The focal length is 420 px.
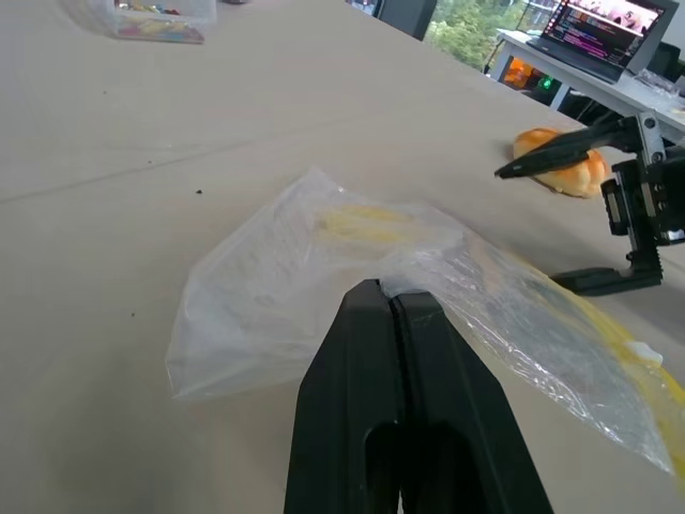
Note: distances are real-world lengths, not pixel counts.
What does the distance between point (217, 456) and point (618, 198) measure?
9.72 inches

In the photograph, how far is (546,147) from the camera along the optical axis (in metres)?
0.245

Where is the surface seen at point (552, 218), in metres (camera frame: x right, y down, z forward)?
(0.165, -0.031, 0.326)

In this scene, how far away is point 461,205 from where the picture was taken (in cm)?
29.3

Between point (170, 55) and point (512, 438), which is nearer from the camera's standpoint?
point (512, 438)

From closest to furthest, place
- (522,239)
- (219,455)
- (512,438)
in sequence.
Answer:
(512,438) → (219,455) → (522,239)

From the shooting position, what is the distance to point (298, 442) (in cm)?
6.1

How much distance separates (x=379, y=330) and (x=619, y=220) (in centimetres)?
23.1

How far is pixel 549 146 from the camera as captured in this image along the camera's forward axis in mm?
245

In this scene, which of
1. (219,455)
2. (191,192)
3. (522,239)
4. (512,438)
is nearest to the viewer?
(512,438)

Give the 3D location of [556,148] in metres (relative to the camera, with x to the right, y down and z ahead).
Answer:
(0.126, -0.064, 0.243)

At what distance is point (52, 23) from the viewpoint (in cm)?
31.8

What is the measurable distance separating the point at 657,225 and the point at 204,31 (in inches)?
15.48

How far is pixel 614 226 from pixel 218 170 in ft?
0.756

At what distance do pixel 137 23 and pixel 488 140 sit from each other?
33.2 centimetres

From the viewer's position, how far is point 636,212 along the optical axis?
235 mm

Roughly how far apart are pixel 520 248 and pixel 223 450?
0.213 metres

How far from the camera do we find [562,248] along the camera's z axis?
282 mm

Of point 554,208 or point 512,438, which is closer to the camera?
point 512,438

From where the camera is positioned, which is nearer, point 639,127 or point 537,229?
point 639,127

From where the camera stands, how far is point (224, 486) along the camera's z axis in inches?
4.59

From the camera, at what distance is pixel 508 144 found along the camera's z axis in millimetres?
421

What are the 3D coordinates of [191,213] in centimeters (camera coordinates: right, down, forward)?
(-7.0, -2.1, 19.9)
